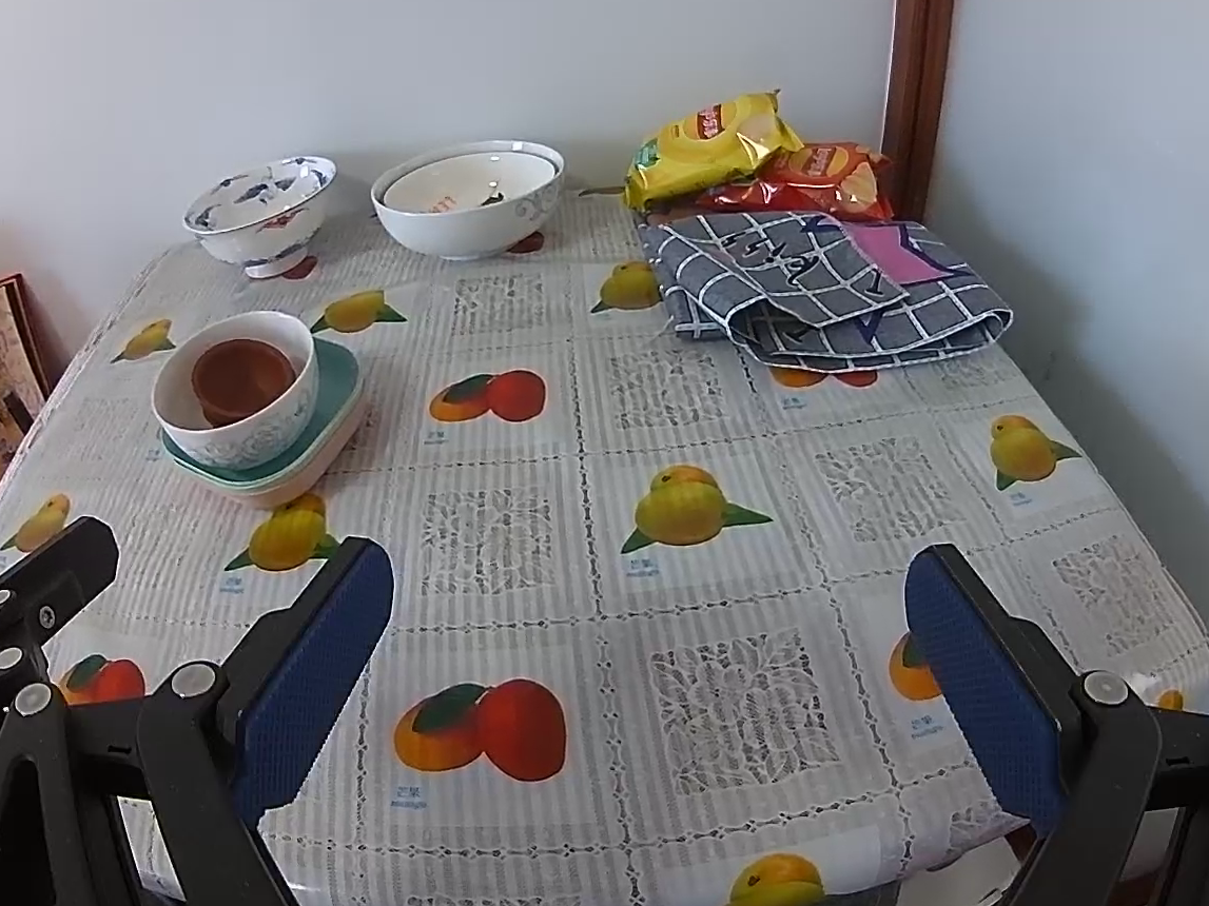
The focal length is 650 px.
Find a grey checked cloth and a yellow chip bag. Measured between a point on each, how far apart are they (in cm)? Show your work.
Grey checked cloth: pixel (810, 292), depth ≈ 50.8 cm
Yellow chip bag: pixel (717, 144), depth ≈ 61.4 cm
Difference across the image ≈ 17.1 cm
Depth difference = 61.4 − 50.8 = 10.6 cm
Distance = √(difference across the image² + depth difference²) = √(17.1² + 10.6²) = 20.1 cm
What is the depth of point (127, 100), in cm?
55.8
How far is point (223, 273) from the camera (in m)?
0.61
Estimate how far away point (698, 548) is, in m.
0.35
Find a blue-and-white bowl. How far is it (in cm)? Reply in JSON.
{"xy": [266, 244], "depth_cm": 54.7}
